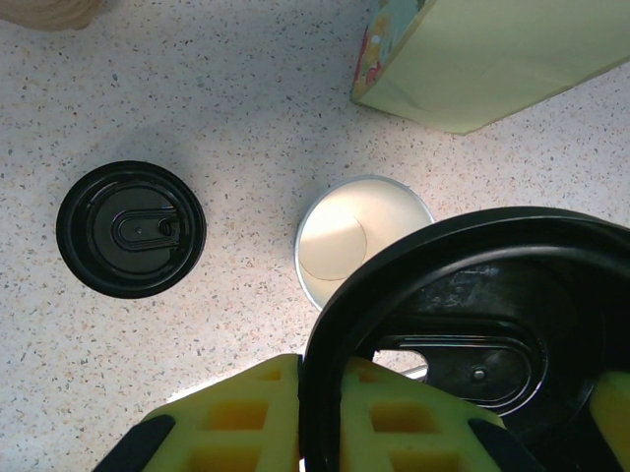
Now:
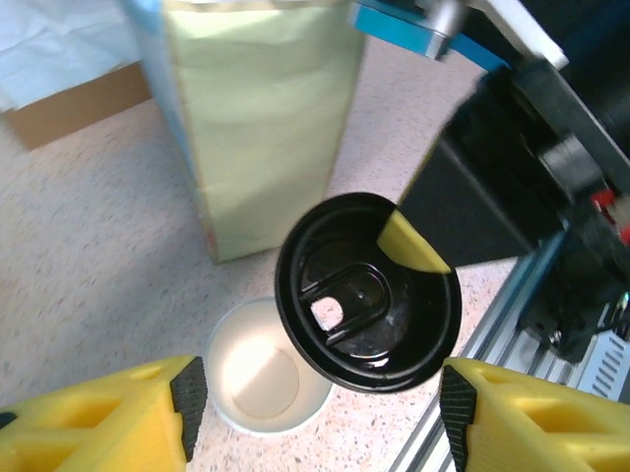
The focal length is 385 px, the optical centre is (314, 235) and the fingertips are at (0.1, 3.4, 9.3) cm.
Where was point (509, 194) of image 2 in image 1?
out of view
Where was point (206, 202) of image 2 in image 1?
[409, 34]
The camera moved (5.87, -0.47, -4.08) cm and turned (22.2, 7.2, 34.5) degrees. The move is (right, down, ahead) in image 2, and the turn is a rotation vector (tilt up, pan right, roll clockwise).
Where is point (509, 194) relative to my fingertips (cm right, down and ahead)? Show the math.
Match in image 1: out of view, so can't triangulate
Depth: about 14.7 cm
Right of the camera = (x - centre x) * depth / focal length = (509 - 314) * 14.7 / 385 = 7.4 cm
Down from the camera = (y - centre y) * depth / focal length = (194 - 235) * 14.7 / 385 = -1.6 cm
Offset = (right, down, depth) - fingertips = (7.4, -1.6, 14.7) - (0.1, 3.4, 9.3) = (7.3, -5.0, 5.4) cm
Between the fingers? no
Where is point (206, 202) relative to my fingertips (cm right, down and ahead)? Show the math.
Match in image 1: (409, 34)
Lens distortion: small
Corrected for the turn = (409, 34) rotated by (-22.2, -7.2, -34.5) degrees = (280, 190)
Shift in x = 280 - 206 = 74 px
Pixels from centre = 280 - 314 = -34 px
Depth = (focal length * move right - pixels from centre * move ahead) / shift = (385 * 5.87 - (-34) * (-4.08)) / 74 = (2259.95 - 138.72) / 74 = 2121.23 / 74 = 28.7 cm
Right of the camera = (x - centre x) * depth / focal length = (206 - 314) * 28.7 / 385 = -8.1 cm
Down from the camera = (y - centre y) * depth / focal length = (202 - 235) * 28.7 / 385 = -2.5 cm
Offset = (right, down, depth) - fingertips = (-8.1, -2.5, 28.7) - (0.1, 3.4, 9.3) = (-8.2, -5.9, 19.4) cm
Between the fingers? no
